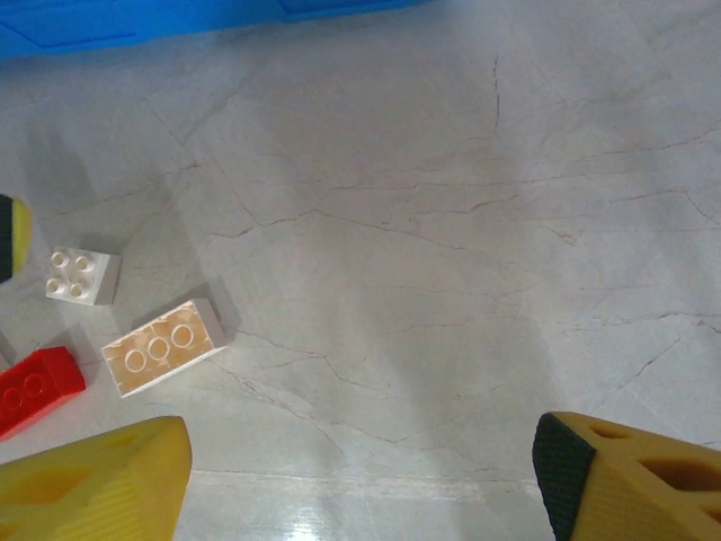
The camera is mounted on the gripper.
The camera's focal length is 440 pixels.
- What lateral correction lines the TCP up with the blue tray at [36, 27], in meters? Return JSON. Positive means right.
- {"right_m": -0.184}
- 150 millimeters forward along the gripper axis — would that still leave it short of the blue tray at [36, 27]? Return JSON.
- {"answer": true}
